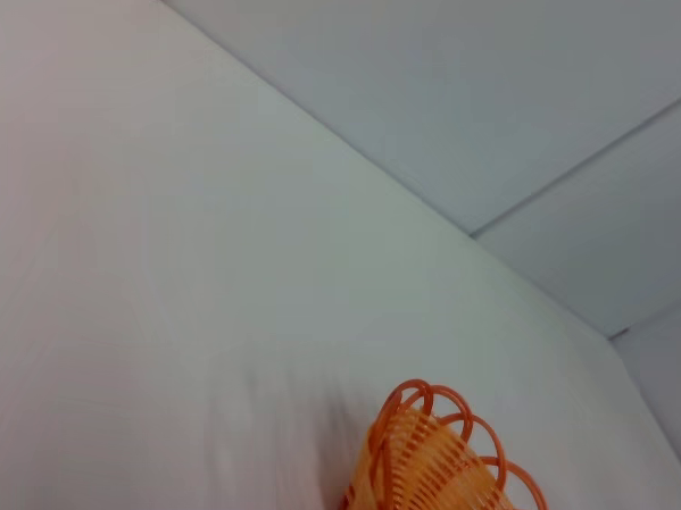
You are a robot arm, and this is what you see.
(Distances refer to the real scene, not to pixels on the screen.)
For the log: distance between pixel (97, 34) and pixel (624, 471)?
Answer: 56 cm
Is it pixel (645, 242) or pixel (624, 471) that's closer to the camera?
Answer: pixel (624, 471)
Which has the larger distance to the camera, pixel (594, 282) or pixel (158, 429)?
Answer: pixel (594, 282)
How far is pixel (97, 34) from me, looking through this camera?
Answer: 34 cm
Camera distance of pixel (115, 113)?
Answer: 31 cm
